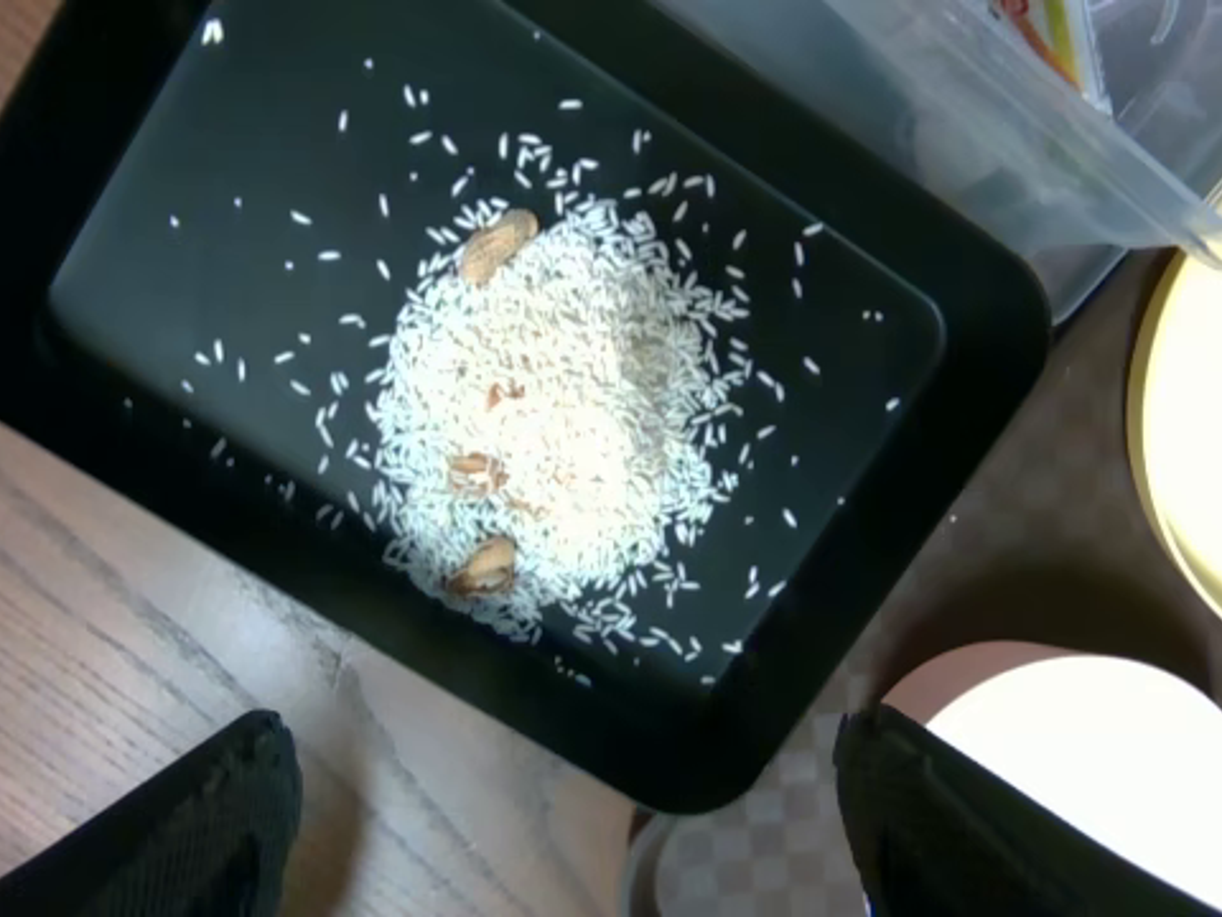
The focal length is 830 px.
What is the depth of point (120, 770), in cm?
27.9
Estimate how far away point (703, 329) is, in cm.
26.1
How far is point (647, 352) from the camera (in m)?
0.256
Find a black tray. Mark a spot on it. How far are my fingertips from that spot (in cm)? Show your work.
Where the fingertips would meet: pixel (553, 753), depth ≈ 9.5 cm
Black tray: pixel (72, 294), depth ≈ 25.4 cm
Forward = object depth - fingertip depth = 25.4 - 9.5 = 15.9 cm
Right of the fingertips ≈ -15.1 cm
Down from the fingertips ≈ -8.5 cm
Straight-line distance = √(forward² + right² + down²) = √(15.9² + (-15.1)² + (-8.5)²) = 23.5 cm
